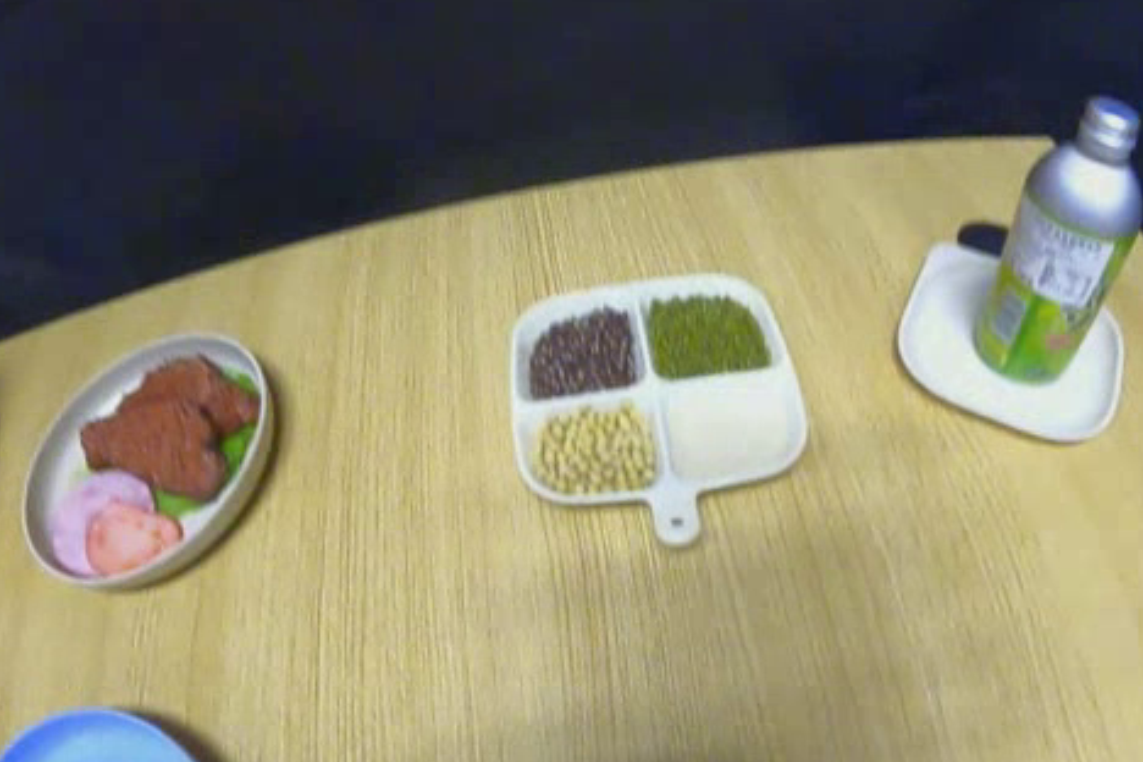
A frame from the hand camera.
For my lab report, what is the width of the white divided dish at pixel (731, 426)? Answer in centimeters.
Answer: Best guess: 16.2 centimeters.
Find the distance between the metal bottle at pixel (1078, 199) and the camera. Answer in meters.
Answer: That's 0.287 meters.
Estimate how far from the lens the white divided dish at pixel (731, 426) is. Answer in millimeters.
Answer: The camera is 421 millimeters from the white divided dish at pixel (731, 426).
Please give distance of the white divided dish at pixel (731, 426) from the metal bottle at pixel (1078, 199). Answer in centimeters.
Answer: About 22.7 centimeters apart.
